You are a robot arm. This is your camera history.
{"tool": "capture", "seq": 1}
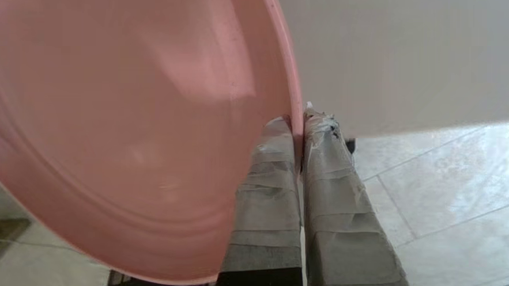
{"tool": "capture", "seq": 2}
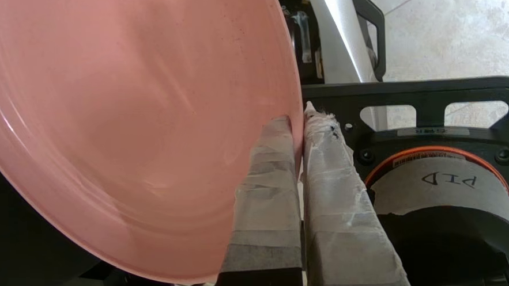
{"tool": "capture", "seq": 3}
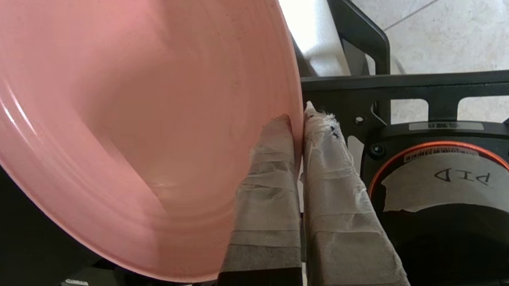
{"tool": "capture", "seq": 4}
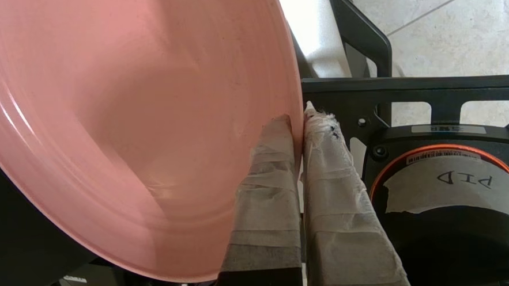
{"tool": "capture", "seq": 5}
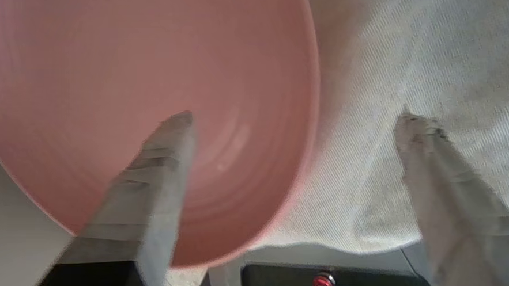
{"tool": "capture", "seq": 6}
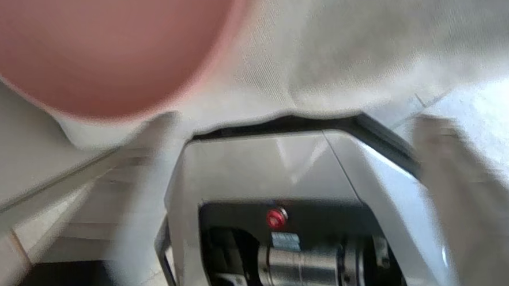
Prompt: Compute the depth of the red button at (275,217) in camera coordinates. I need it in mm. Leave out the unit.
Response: 494

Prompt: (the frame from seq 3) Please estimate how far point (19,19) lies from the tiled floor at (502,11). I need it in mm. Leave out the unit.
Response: 635

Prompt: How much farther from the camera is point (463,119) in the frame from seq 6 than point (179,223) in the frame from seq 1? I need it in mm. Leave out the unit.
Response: 366

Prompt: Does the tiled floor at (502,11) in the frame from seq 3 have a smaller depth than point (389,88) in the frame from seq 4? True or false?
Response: False.

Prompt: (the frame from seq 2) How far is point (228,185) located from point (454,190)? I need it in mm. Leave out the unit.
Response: 111

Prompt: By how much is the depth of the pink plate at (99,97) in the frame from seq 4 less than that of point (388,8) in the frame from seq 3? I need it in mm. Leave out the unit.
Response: 393

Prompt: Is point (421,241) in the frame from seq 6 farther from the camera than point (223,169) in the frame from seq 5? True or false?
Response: True.

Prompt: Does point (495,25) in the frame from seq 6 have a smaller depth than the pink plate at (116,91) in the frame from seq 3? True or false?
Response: True.

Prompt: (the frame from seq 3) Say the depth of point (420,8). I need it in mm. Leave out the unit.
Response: 589

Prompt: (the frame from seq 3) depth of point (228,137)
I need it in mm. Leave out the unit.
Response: 185

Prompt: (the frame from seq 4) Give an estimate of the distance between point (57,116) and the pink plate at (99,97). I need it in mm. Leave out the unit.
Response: 27

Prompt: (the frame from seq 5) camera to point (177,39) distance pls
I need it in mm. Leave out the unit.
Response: 165

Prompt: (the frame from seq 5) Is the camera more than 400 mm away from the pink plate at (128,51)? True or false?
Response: False.

